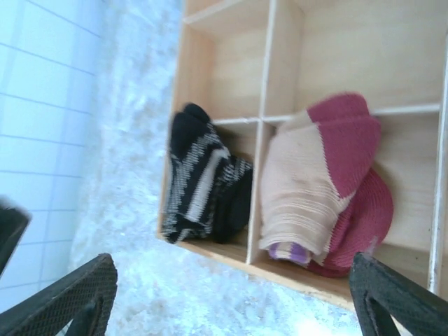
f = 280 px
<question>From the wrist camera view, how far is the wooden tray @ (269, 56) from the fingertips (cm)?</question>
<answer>16.7cm.</answer>
